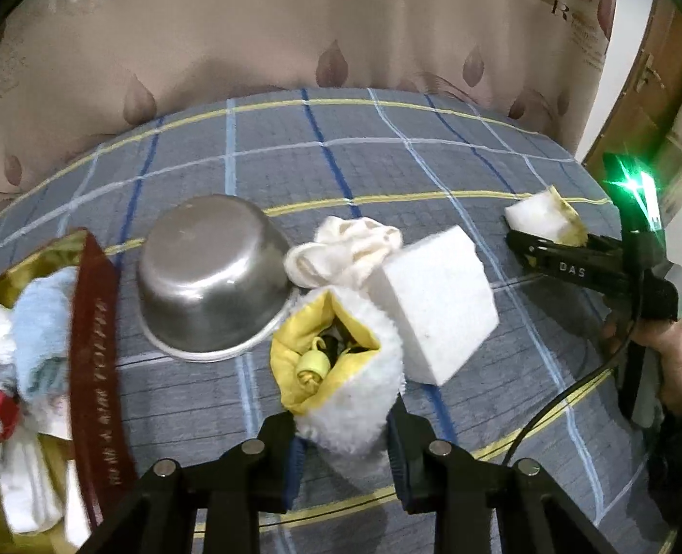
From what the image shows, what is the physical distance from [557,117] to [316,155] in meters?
0.597

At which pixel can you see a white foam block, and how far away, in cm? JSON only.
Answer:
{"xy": [435, 303], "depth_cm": 14.1}

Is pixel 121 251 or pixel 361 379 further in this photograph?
pixel 121 251

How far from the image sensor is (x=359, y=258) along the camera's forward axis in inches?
6.24

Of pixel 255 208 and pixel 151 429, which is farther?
pixel 255 208

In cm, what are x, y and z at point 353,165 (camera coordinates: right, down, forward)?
(1.3, -11.6, 29.2)

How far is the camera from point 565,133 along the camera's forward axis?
18.19 inches

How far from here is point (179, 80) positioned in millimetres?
300

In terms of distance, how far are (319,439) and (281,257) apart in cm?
12.0

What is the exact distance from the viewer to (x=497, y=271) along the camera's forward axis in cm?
22.6

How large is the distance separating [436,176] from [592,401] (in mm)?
267

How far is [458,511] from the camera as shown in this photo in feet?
0.148

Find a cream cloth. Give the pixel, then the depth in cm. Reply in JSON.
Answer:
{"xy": [345, 252], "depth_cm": 16.1}

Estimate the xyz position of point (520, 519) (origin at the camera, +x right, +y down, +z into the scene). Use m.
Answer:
(0.042, 0.055, 0.041)

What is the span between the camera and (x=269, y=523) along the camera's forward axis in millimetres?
109

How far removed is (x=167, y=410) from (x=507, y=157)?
0.488 metres

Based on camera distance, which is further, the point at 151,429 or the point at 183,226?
the point at 183,226

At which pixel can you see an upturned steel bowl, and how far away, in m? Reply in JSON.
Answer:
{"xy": [210, 277], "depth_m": 0.152}

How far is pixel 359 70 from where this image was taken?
1.249ft

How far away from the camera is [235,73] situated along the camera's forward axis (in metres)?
0.329
